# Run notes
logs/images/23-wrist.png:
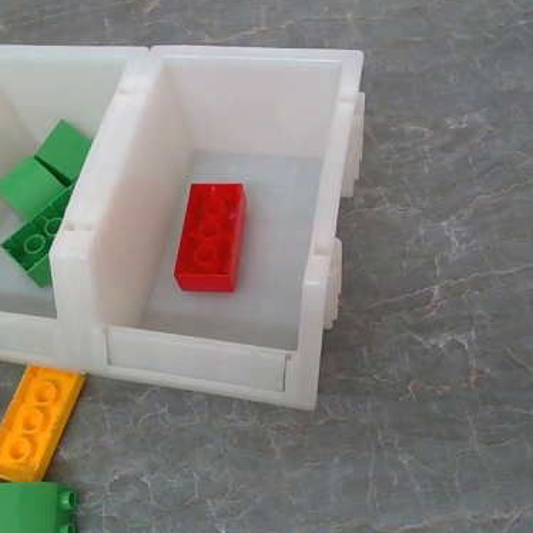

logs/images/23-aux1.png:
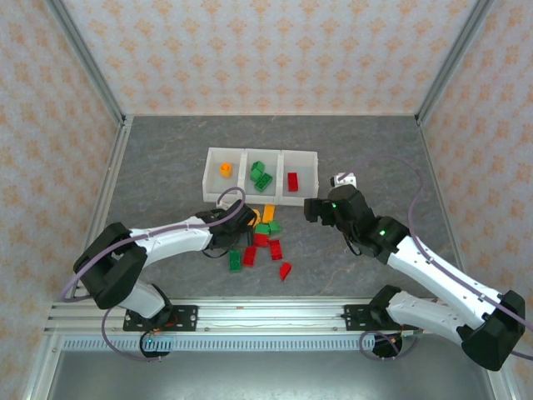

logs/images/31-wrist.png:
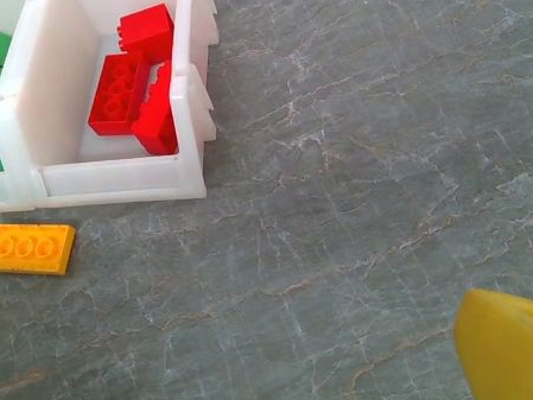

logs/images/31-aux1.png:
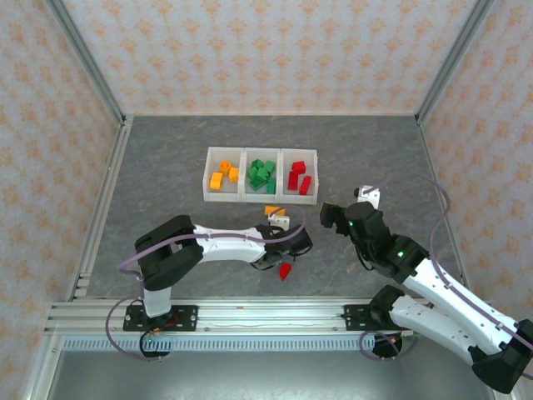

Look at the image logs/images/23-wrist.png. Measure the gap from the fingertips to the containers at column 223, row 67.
Estimated at 27.8 centimeters.

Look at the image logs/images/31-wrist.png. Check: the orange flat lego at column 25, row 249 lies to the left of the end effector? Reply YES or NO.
YES

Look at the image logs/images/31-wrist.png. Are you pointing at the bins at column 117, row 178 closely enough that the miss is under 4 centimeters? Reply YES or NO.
NO

